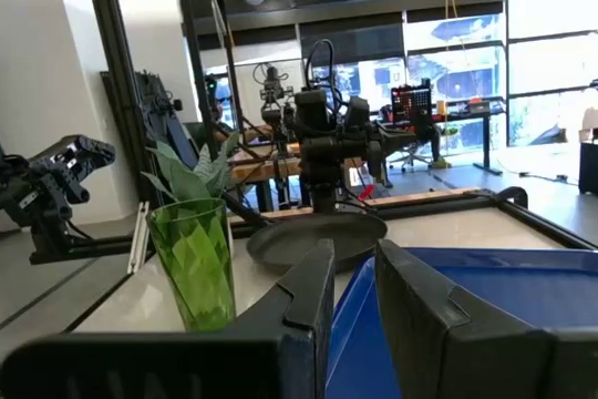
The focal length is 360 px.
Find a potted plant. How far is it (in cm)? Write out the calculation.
Location: (188, 226)
Opposite edges: (151, 231), (229, 232)
Apparent span = √((229 - 151)² + (232 - 231)²) = 78 px
Real span ≈ 8.8 cm
Distance = focal length · real span / apparent span = 360 · 8.8 / 78 = 40.6 cm
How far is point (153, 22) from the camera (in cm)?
373.4
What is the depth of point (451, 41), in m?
5.05
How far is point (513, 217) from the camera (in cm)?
74.5
